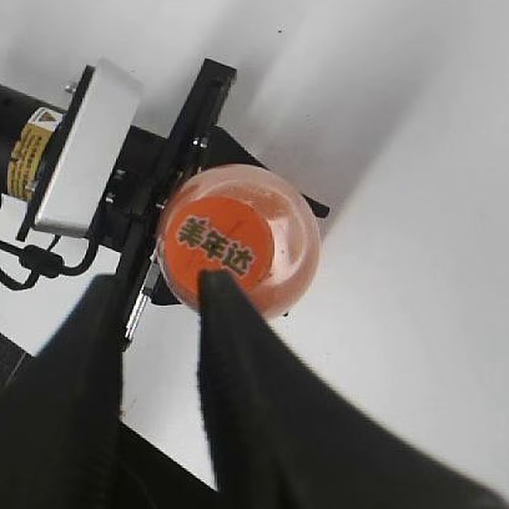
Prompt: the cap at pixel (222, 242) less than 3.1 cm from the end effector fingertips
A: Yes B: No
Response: B

